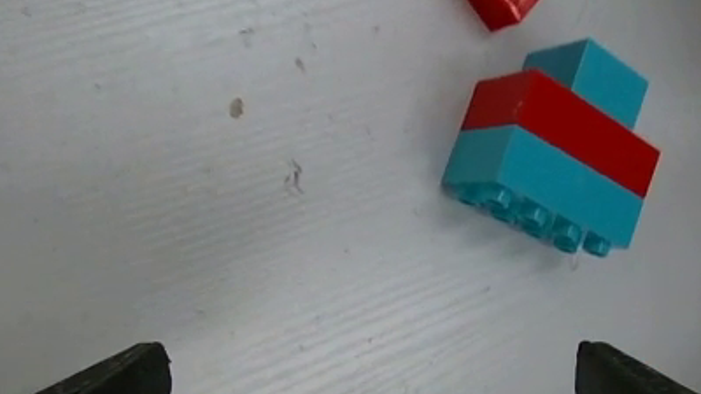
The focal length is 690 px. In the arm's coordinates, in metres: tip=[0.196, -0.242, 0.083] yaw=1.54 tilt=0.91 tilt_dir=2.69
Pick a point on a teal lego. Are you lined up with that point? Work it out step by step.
Teal lego: pixel (586, 67)
Spot straight below the gripper: (266, 317)
Gap right in the image ≈ 0.100 m
Gap up in the image ≈ 0.080 m
Image right, in the arm's axes = (cos(yaw), sin(yaw)) = (cos(1.54), sin(1.54)) = (0.031, 1.000)
Image up, in the arm's axes = (-sin(yaw), cos(yaw)) = (-1.000, 0.031)
Move = gap right * image right + gap up * image up = 0.100 * (0.031, 1.000) + 0.080 * (-1.000, 0.031) = (-0.077, 0.102) m
Target = tip + move = (0.196, -0.242) + (-0.077, 0.102) = (0.119, -0.140) m
Length of the move = sqrt((-0.077)^2 + 0.102^2) = 0.128 m
Lined up (within 0.02 m)? 0.128 >= 0.02, so no
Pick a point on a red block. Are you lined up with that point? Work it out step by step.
Red block: pixel (526, 98)
Spot straight below the gripper: (266, 317)
Gap right in the image ≈ 0.076 m
Gap up in the image ≈ 0.067 m
Image right, in the arm's axes = (cos(yaw), sin(yaw)) = (cos(1.54), sin(1.54)) = (0.031, 1.000)
Image up, in the arm's axes = (-sin(yaw), cos(yaw)) = (-1.000, 0.031)
Move = gap right * image right + gap up * image up = 0.076 * (0.031, 1.000) + 0.067 * (-1.000, 0.031) = (-0.065, 0.078) m
Target = tip + move = (0.196, -0.242) + (-0.065, 0.078) = (0.131, -0.164) m
Length of the move = sqrt((-0.065)^2 + 0.078^2) = 0.102 m
Lined up (within 0.02 m)? 0.102 >= 0.02, so no
